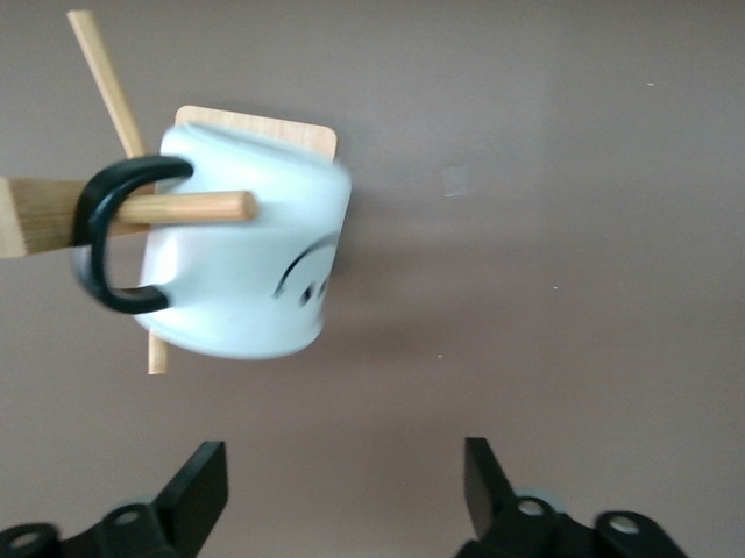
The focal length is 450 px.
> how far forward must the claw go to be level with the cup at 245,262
About 2.3 cm, forward only.
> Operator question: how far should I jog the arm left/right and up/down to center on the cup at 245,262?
It needs 4.2 cm to the left and 6.9 cm up.
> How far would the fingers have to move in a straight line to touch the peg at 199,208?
Approximately 10.1 cm.
